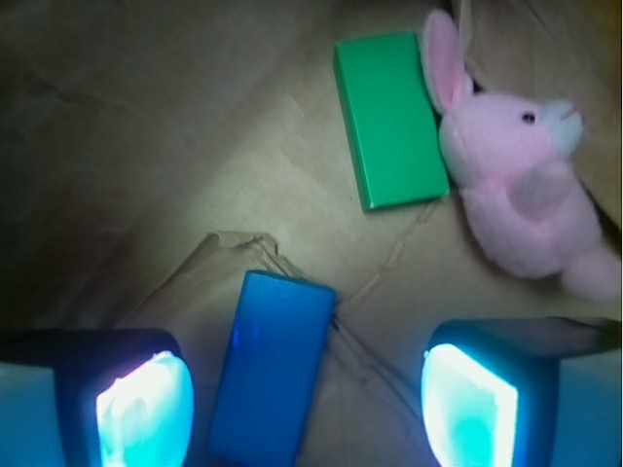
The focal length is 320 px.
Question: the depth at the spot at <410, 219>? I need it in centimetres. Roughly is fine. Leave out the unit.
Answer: 12

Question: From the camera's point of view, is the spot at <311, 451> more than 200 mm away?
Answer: no

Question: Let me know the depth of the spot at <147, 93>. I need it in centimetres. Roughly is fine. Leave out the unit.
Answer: 10

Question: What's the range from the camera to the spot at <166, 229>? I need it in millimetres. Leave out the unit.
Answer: 117

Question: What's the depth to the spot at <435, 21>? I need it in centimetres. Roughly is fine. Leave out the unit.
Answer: 9

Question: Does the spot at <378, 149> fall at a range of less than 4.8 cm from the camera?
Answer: no

